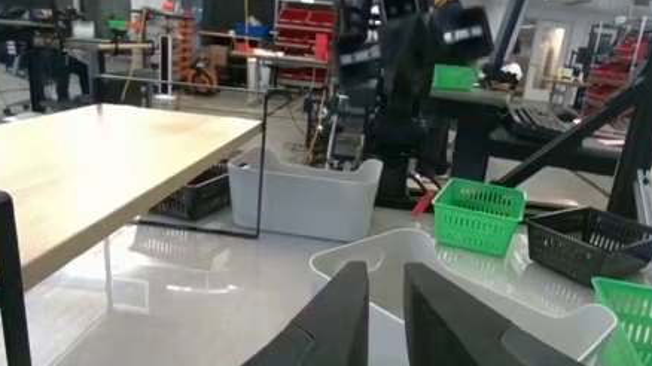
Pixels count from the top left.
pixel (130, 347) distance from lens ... 35 cm
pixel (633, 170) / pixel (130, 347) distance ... 69 cm
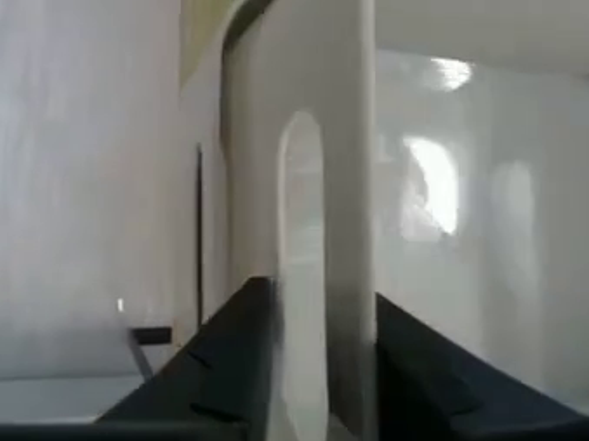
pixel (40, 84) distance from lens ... 32 cm
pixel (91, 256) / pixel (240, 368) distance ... 29 cm
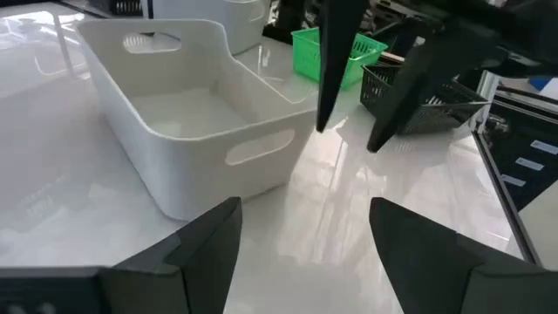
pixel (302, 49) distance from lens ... 43 cm
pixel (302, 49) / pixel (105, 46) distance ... 27 cm
